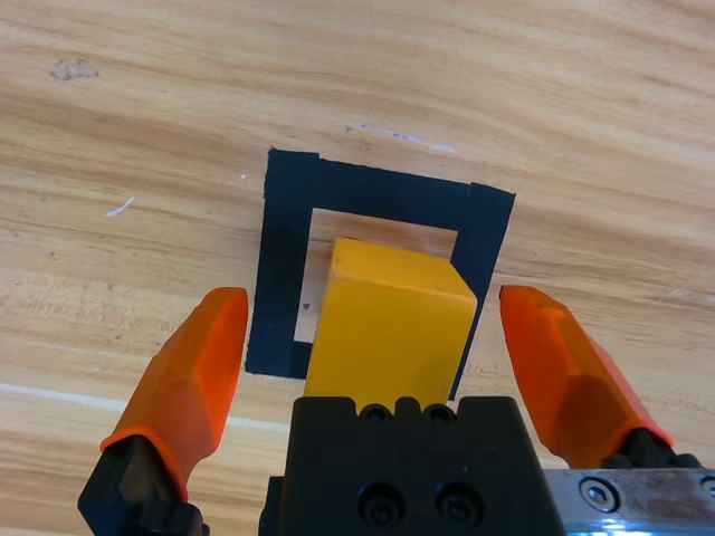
Question: Report the depth value at the point at <540, 277>.
Answer: 19.4 cm.

Question: 39 cm: is the square at <282, 257> farther than that from the camera? (yes/no)
Answer: No.

Question: Who's farther from the camera here, the point at <121, 321> or the yellow cube at <385, 318>?
Answer: The point at <121, 321>.

Question: Where along the depth axis is the point at <656, 218>, counting from the camera?
Answer: 18.6 cm.

